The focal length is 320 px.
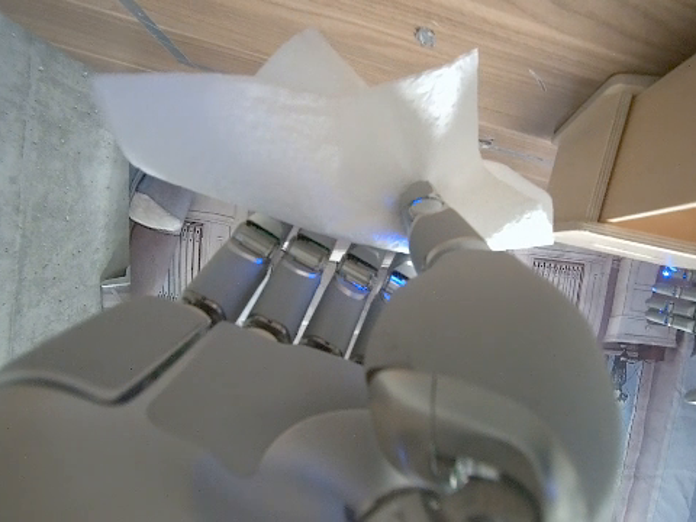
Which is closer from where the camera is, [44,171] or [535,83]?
[535,83]

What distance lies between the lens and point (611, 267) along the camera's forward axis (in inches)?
30.85

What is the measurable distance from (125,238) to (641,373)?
1.335 metres

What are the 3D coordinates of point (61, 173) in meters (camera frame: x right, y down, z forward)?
(-0.484, -0.136, 0.568)

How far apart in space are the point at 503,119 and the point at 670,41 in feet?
0.566

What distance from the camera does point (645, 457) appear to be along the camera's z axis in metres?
0.828

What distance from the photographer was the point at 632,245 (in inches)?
9.60

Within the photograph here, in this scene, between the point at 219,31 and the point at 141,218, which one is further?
the point at 141,218

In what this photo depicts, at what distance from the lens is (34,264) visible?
1.780ft

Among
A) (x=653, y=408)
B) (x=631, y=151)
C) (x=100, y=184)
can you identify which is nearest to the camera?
(x=631, y=151)

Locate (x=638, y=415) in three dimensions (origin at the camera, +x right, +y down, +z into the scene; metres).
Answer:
(0.776, 0.382, 0.818)

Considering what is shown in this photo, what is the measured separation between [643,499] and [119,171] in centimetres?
152.0

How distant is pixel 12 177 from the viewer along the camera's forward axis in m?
0.483

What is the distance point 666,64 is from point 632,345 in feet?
2.825

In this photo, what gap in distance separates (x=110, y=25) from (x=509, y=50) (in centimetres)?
41.8

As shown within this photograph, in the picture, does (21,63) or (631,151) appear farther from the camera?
(21,63)

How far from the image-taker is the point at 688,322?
0.400 metres

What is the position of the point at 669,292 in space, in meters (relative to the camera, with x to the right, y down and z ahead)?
(0.446, 0.040, 0.428)

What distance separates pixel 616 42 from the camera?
0.202 m

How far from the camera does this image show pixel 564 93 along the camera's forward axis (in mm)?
275

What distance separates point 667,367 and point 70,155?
1413 mm

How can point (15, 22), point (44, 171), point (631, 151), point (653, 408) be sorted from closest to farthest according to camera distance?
point (631, 151) < point (15, 22) < point (44, 171) < point (653, 408)

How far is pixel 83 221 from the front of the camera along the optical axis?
63.6 centimetres
